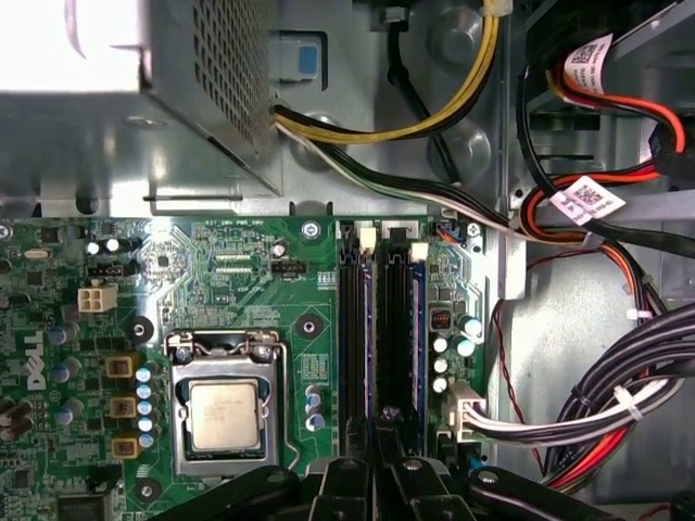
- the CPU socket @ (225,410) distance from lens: 19.0 cm.
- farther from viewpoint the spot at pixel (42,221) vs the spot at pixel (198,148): The spot at pixel (42,221).
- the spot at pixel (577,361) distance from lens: 22.1 cm.
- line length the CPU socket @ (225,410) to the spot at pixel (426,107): 16.6 cm.
